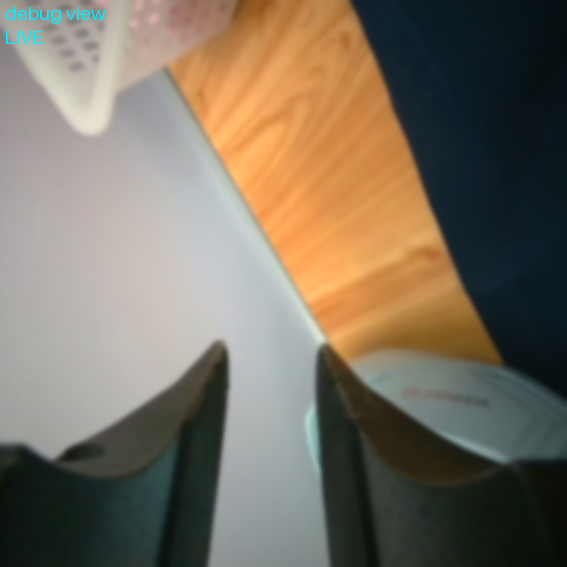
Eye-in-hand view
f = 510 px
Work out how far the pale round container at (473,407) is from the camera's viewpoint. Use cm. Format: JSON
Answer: {"value_cm": 21.2}
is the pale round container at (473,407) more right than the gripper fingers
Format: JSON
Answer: {"value": true}
